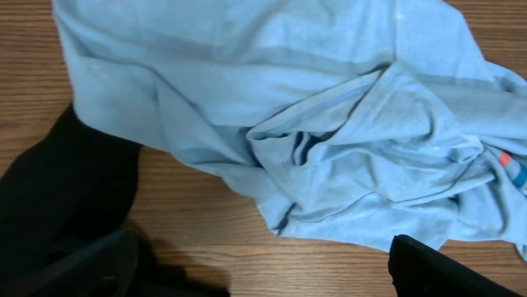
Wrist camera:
For alignment with the blue cloth at (335, 101), would you move the gripper left or right? Tell me briefly.
Answer:
My answer: right.
Ignoring left-right and up-down, how far ahead of the fingers along the approach axis is the blue cloth at (335, 101)? No need to be exact. Tell me briefly.
Answer:
Looks like 17 cm.
